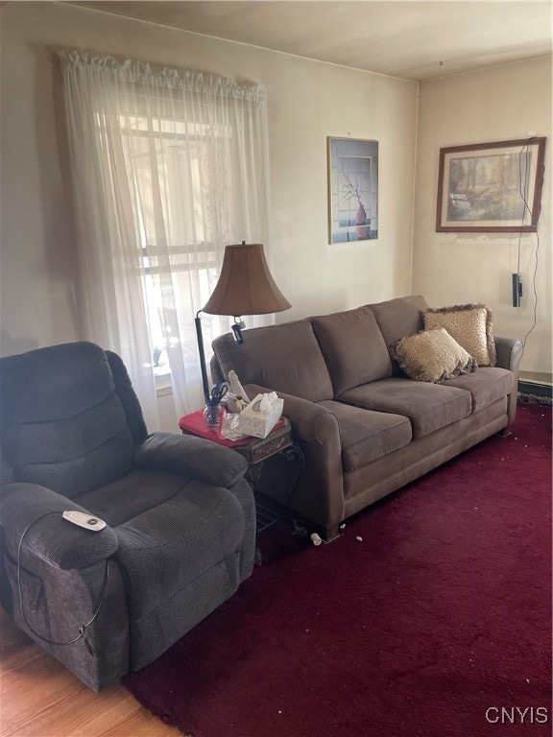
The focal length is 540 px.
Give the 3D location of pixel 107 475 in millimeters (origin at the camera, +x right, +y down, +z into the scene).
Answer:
(-724, 458, 2328)

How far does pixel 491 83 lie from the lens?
4176 mm

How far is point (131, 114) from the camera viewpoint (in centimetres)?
282

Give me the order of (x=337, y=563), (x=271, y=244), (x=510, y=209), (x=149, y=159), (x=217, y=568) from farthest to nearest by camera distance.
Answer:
(x=510, y=209) → (x=271, y=244) → (x=149, y=159) → (x=337, y=563) → (x=217, y=568)

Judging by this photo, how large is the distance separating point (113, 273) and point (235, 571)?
1616 mm

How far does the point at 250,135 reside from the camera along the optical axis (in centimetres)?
338

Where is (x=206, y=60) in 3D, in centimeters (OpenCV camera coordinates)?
(-40, -179, 316)

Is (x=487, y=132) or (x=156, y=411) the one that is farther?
(x=487, y=132)

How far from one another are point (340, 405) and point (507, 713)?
162 cm

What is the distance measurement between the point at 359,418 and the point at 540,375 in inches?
92.3

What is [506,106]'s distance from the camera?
13.6 feet

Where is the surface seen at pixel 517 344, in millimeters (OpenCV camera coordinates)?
(1612, -163, 3637)

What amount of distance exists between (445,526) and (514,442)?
1.17m

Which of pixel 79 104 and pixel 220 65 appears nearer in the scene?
pixel 79 104

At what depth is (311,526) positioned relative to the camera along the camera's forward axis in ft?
8.60

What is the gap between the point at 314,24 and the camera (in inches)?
118

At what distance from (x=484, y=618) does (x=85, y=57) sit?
302 centimetres

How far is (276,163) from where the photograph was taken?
144 inches

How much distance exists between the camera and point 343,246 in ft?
13.9

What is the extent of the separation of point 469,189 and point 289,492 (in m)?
3.14

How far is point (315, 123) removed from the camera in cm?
383

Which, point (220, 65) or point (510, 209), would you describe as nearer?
point (220, 65)

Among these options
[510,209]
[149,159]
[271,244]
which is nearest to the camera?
[149,159]
